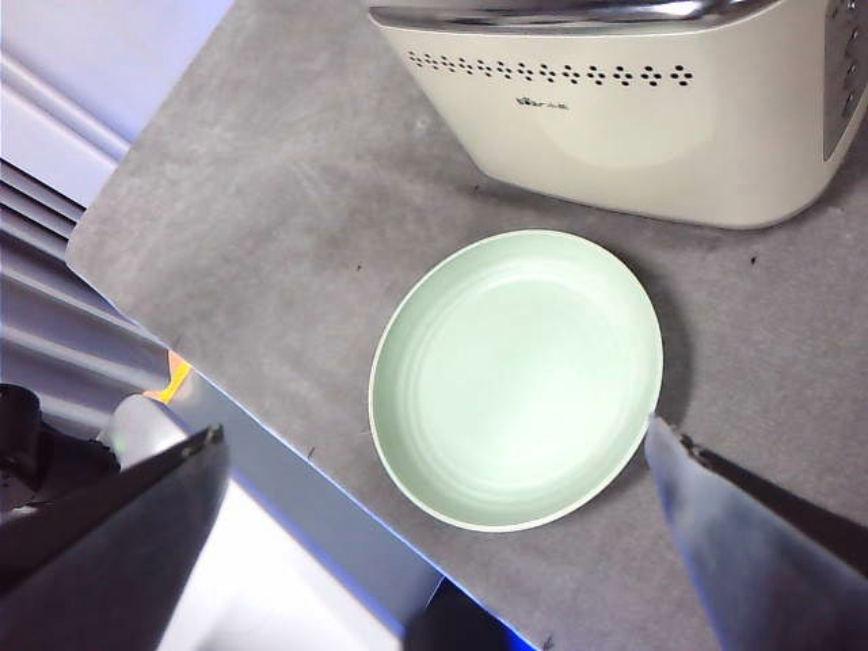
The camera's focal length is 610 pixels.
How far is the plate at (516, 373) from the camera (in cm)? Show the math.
Physical span ~ 19.5 cm
Opposite edges: (445, 521), (586, 240)
Span in the image = sqrt((586 - 445)**2 + (521 - 240)**2) = 314 px
Depth = focal length * physical span / span in the image = 610 * 19.5 / 314 = 37.9 cm
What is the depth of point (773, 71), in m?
0.252
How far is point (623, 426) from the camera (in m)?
0.350
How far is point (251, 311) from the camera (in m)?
0.560
